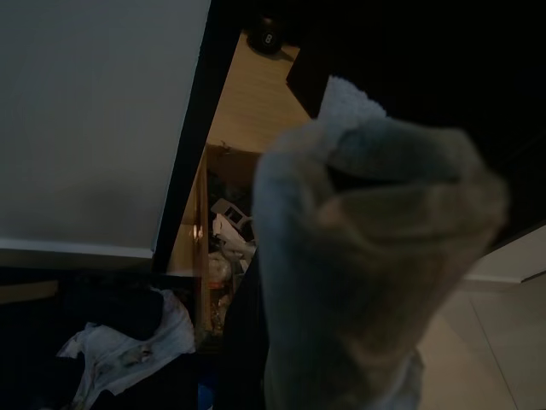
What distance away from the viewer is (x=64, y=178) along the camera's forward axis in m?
0.474

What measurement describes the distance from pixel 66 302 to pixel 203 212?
0.302 metres

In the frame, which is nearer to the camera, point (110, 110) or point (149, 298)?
point (110, 110)

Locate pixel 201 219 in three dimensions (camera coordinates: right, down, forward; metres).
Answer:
(-0.145, 0.032, 0.688)

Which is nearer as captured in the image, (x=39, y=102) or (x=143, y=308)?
(x=39, y=102)

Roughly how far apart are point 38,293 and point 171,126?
0.466m

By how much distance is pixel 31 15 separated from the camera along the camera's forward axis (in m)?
0.290

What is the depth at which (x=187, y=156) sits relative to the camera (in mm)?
444

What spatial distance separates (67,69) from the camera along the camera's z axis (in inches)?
13.36

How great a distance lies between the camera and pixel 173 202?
0.530 metres

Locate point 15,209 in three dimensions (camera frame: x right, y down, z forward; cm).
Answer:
(-39.4, 1.1, 52.3)

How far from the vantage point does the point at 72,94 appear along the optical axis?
364 mm

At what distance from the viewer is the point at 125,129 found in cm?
41.4

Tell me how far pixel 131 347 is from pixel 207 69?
0.533m

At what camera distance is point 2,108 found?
36.6 cm

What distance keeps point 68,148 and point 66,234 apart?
237 mm
